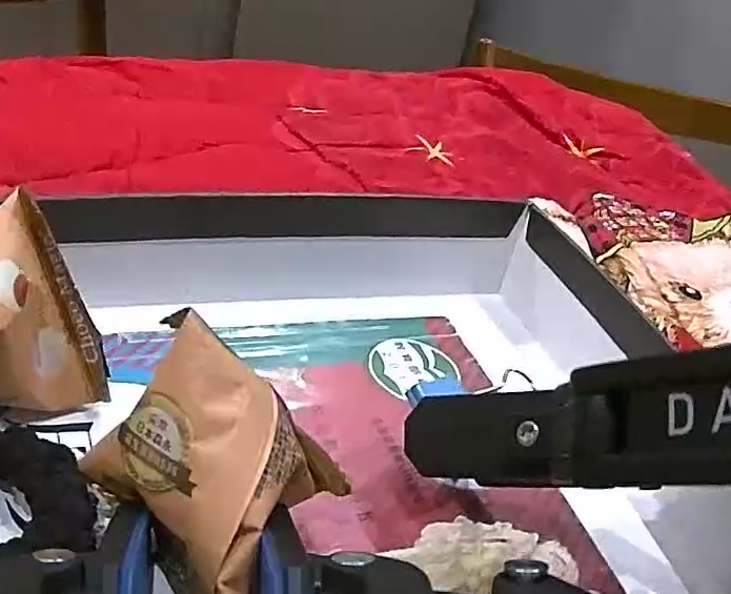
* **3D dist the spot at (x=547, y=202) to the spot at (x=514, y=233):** 9.7 centimetres
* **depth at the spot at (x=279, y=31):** 132.8 centimetres
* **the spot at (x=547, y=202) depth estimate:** 38.2 centimetres
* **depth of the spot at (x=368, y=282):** 27.0 centimetres
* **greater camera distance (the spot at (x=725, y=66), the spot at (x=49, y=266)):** the spot at (x=725, y=66)
